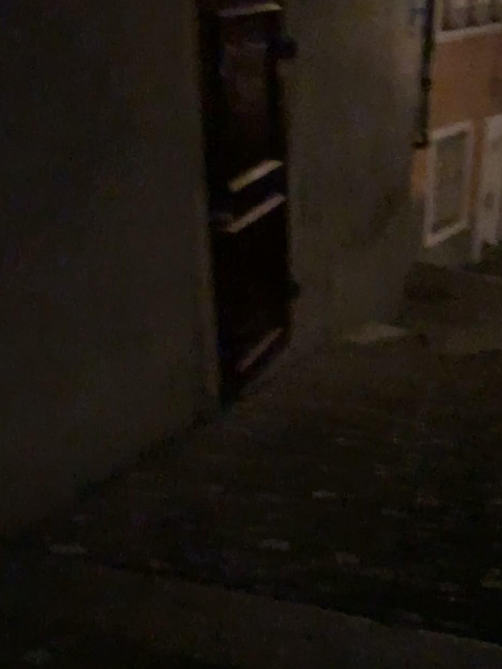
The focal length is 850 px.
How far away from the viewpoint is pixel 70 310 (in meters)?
2.96

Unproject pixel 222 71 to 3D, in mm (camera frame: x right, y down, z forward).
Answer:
(-125, -1151, 3825)

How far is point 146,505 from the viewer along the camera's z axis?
3.09 m

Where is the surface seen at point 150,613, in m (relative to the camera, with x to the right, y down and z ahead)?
(-0.27, 0.75, 2.26)

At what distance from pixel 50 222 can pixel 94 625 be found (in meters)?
1.29

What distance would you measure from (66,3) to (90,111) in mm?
338

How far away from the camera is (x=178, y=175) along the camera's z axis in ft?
11.8

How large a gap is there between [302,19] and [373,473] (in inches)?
99.3

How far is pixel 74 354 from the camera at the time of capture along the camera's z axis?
3011 millimetres

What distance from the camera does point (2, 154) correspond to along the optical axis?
2533 millimetres

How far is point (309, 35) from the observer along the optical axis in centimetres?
474

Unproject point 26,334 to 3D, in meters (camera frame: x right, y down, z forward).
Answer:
(-0.72, 0.00, 2.74)

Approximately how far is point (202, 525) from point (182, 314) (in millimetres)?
1154

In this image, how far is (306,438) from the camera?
3.89 meters

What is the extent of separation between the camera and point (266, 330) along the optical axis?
467 centimetres

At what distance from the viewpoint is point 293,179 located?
490 centimetres
